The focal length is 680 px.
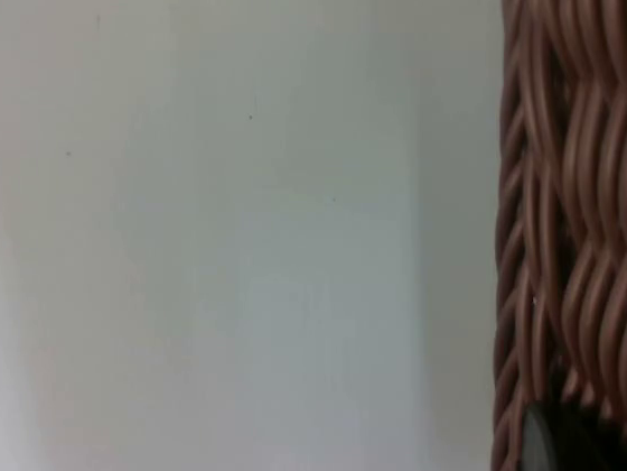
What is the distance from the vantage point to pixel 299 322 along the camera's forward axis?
0.26 m

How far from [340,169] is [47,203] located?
0.341 feet

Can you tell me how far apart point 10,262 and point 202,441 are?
0.09 meters

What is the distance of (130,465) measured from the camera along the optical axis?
241mm

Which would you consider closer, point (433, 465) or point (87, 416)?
point (87, 416)

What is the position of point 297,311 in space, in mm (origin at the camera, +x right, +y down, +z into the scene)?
(-6, 29, 262)

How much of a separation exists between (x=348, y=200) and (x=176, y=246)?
0.225 feet

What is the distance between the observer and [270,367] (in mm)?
260

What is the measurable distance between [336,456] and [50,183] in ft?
0.50

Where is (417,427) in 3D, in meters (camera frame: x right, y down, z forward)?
(0.045, 0.083, 0.294)

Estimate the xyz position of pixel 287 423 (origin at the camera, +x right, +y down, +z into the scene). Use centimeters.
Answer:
(-1.0, 7.3, 26.6)

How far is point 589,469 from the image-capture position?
11.5 cm

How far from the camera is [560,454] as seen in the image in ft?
0.39

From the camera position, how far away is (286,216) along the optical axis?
0.836ft

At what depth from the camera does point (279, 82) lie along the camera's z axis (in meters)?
0.25

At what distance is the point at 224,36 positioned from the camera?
0.24 m

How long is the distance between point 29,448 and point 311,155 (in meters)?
0.14

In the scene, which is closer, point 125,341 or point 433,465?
point 125,341

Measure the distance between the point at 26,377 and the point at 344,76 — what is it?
15.1 cm

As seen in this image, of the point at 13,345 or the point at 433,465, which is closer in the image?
the point at 13,345

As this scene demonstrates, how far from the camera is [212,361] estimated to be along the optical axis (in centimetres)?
24.9
